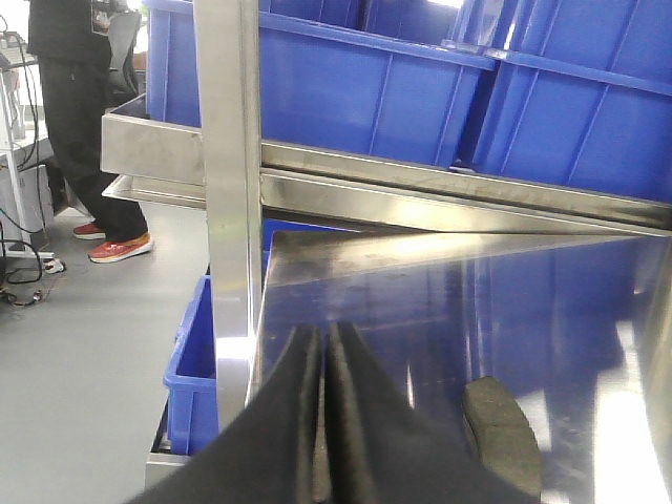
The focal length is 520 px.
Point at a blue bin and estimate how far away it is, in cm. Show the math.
Position in the image: (570, 125)
Edges: (564, 185), (584, 67)
Span in the image = √((584 - 564)² + (185 - 67)²) = 120 px
Actual span ≈ 15.0 cm
Depth = focal length · actual span / span in the image = 520 · 15.0 / 120 = 65.0 cm
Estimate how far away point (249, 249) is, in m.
0.68
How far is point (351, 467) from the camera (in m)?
0.07
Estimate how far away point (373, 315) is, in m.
0.48
